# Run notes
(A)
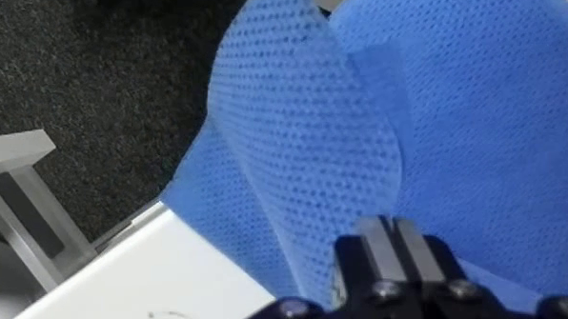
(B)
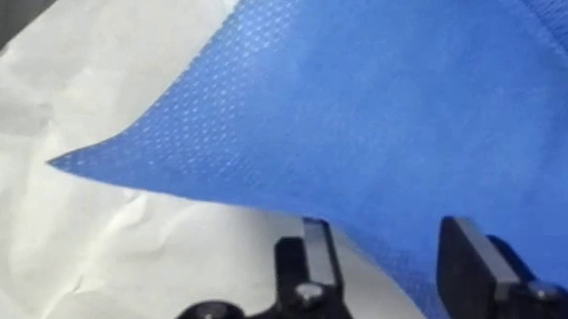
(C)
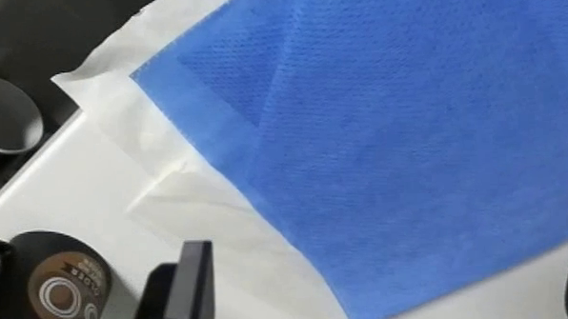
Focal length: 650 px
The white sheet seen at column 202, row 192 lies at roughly 0.42 metres from the camera.
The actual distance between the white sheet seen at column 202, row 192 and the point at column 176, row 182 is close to 0.02 metres.
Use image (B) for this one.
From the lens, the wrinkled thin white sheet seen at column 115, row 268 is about 0.27 metres away.
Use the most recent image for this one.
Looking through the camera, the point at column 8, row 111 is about 0.63 metres away.
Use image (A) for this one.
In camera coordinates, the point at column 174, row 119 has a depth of 1.23 metres.
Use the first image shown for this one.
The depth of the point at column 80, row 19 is 1.21 metres.
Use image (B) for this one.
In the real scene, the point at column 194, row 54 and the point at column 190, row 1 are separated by 0.02 metres, point to point.
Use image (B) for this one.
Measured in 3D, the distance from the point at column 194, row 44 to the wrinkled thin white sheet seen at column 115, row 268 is 0.10 metres.
